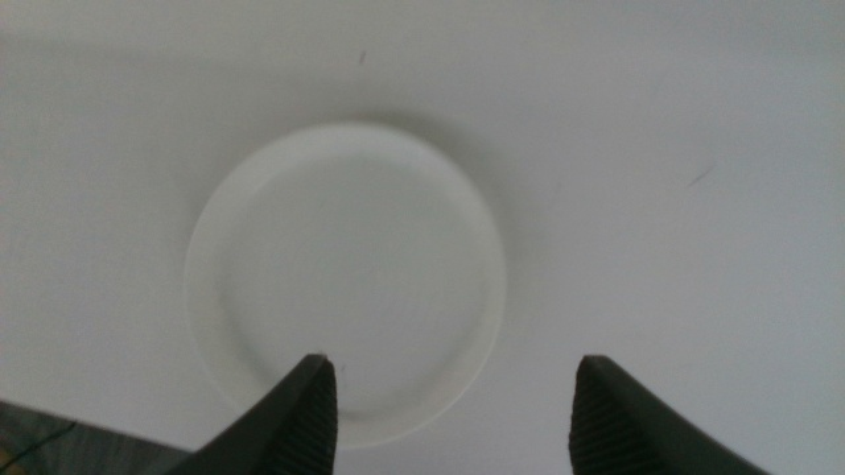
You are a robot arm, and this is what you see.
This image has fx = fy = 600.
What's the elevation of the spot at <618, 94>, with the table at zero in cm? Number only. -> 0.0
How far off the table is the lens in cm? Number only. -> 34.6
